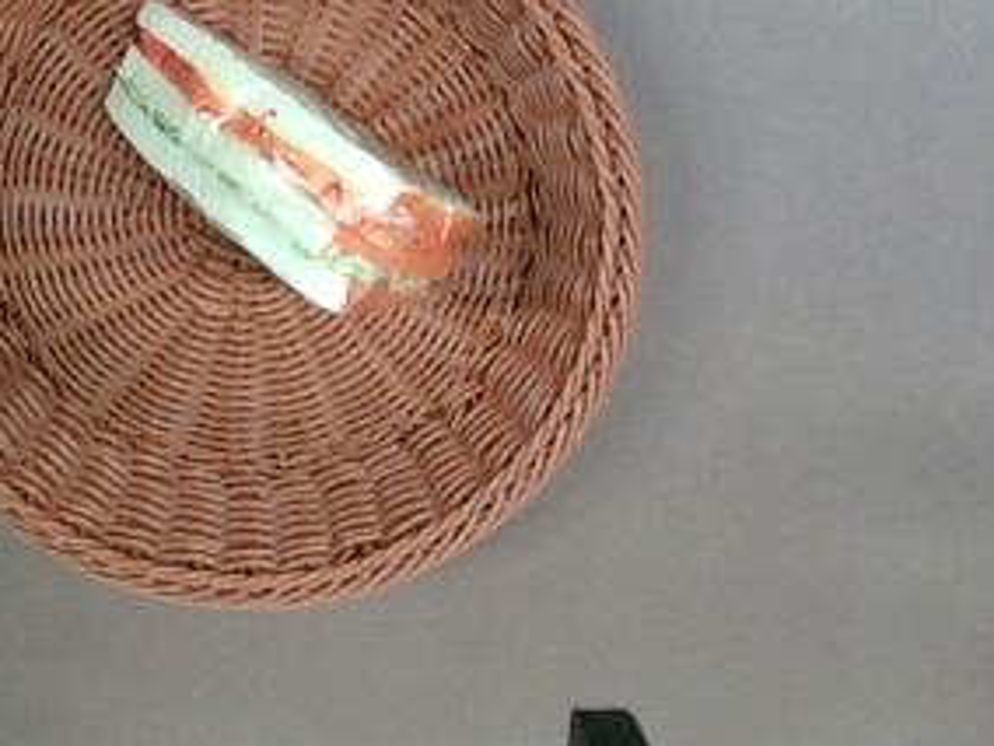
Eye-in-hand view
Prompt: Which way should the camera pan to push the sandwich further from the centre of the view, left or right?
Response: Right

Prompt: If this photo were printed on thin paper and viewed from the printed side, on which side would the sandwich be: left or right?
Response: Left

